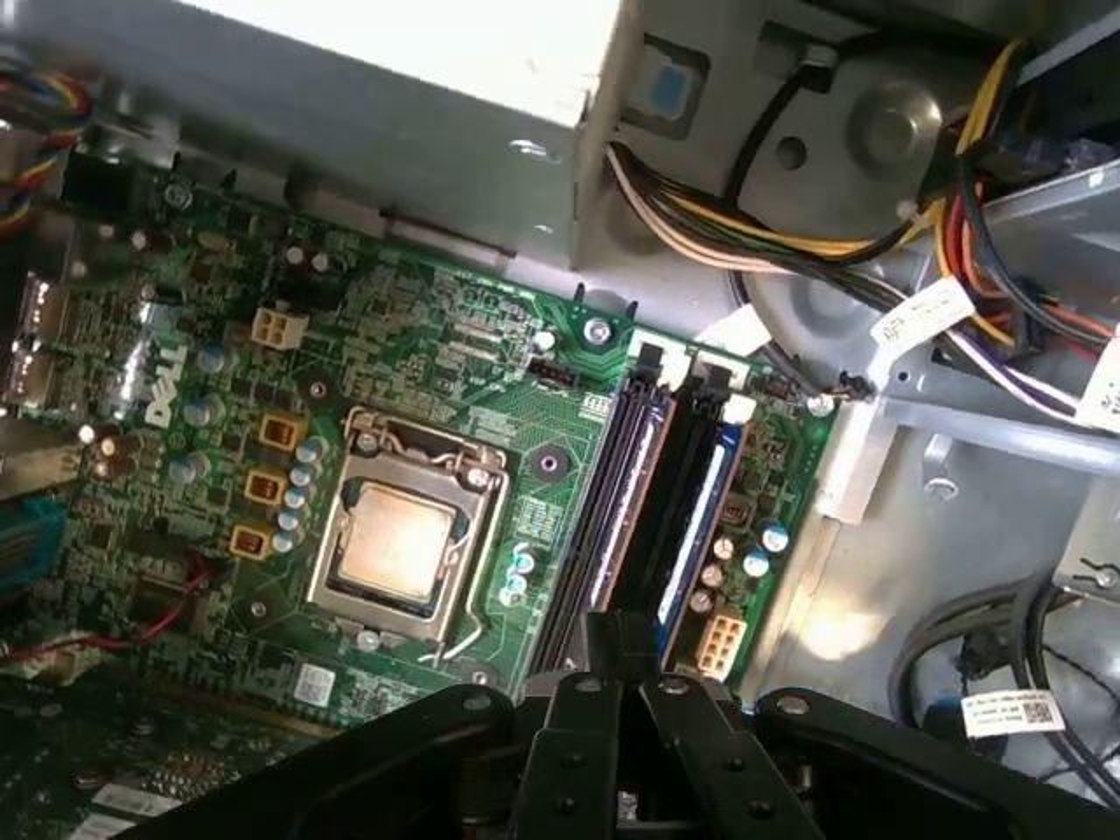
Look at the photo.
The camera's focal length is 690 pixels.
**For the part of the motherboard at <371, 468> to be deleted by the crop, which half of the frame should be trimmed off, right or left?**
left

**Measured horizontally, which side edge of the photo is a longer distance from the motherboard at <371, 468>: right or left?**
right

